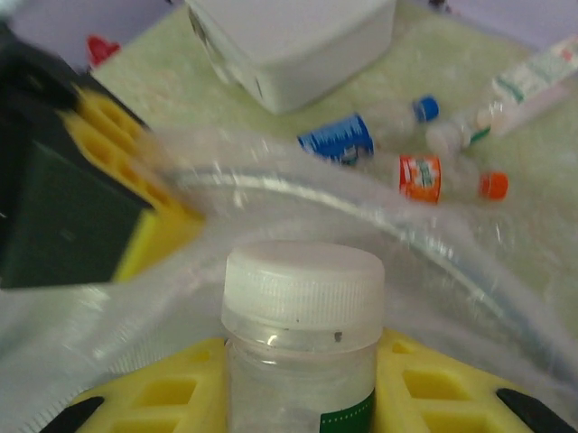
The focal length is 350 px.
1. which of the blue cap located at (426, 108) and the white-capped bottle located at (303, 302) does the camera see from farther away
The blue cap is deeper.
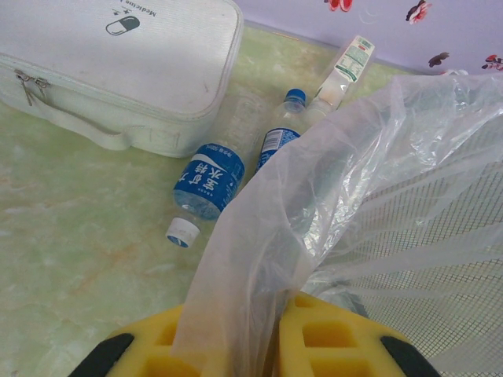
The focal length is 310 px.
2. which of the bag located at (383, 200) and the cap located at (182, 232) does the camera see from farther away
The cap is deeper.
